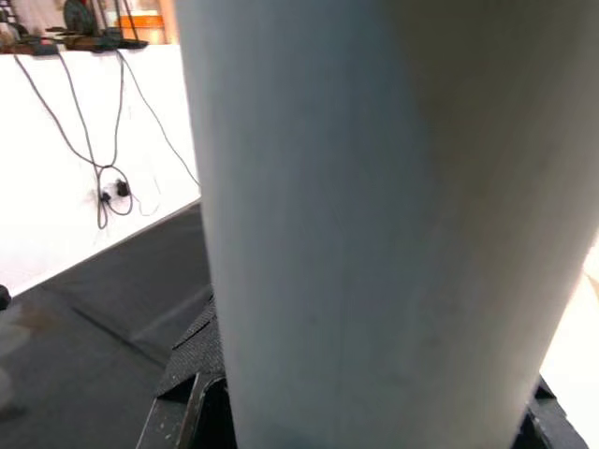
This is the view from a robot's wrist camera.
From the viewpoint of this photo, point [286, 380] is 6 cm away.
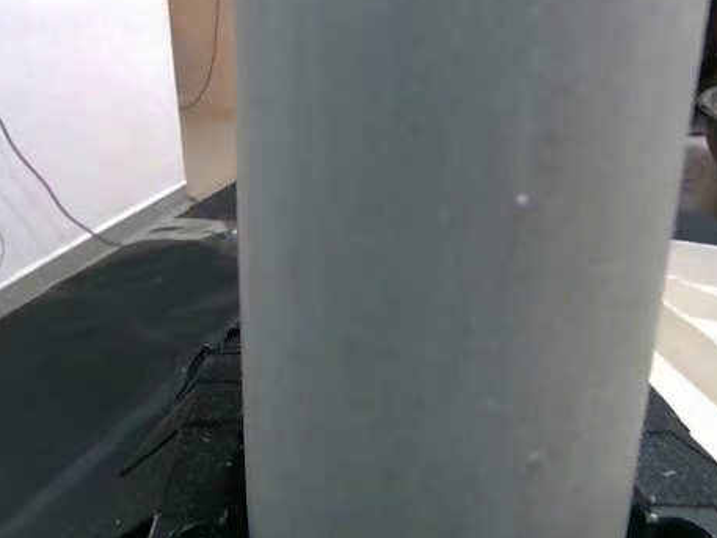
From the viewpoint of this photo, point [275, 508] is 6 cm away.
